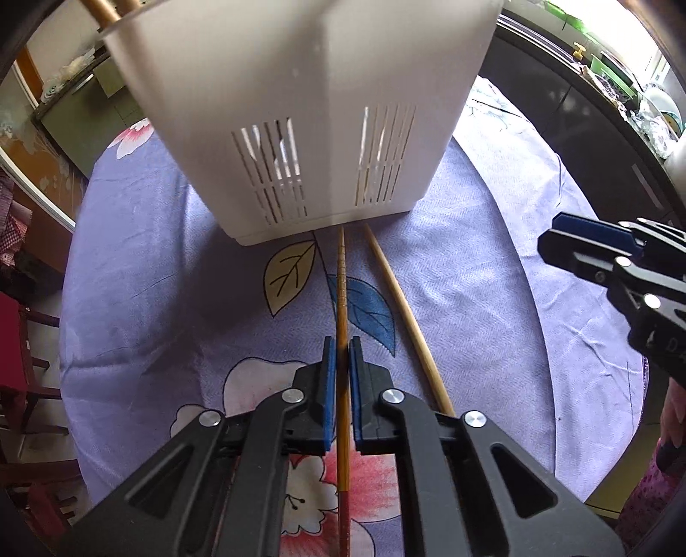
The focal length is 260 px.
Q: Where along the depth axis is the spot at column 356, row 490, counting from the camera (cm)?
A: 12.1 cm
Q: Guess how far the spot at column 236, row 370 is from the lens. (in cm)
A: 14.6 cm
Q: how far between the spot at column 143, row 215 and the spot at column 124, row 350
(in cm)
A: 12.1 cm
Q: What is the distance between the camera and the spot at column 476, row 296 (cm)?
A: 16.3 cm
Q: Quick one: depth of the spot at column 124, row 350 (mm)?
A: 145 mm
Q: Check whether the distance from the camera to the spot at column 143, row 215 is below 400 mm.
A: yep
